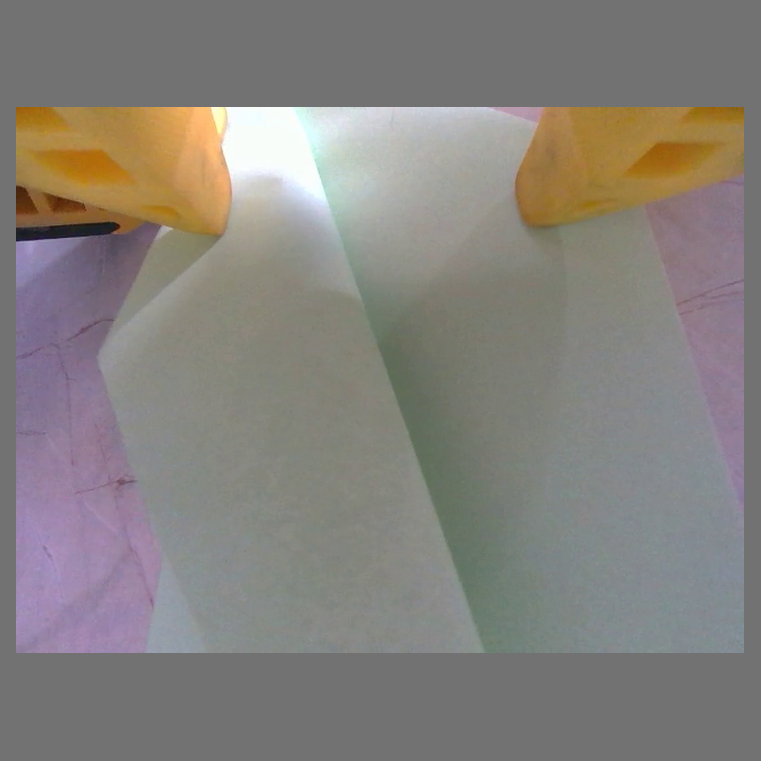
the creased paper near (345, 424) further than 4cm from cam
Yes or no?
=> yes
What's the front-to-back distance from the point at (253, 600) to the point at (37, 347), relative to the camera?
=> about 5.5cm
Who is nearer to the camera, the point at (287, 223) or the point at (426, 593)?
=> the point at (426, 593)
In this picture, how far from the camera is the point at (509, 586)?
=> about 6.6cm
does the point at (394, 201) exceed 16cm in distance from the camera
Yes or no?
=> no
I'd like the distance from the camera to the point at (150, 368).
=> about 10.5cm
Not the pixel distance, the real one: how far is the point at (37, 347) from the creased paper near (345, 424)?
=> about 11.1cm
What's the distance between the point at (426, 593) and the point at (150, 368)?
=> about 8.0cm
